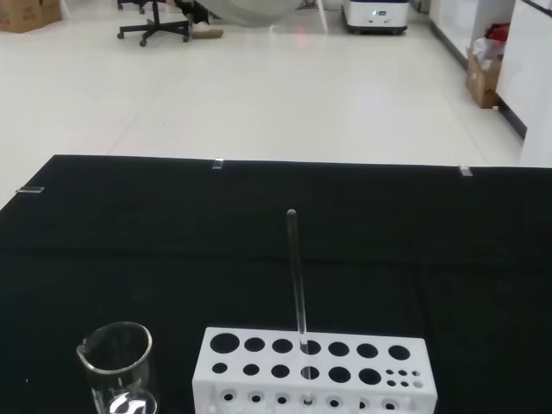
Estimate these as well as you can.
The white test tube rack @ (314,367) has a depth from the camera of 51 cm.
Pixel (395,353) is at a depth of 53 cm.
Pixel (211,137) and the white test tube rack @ (314,367) are 256 cm apart.
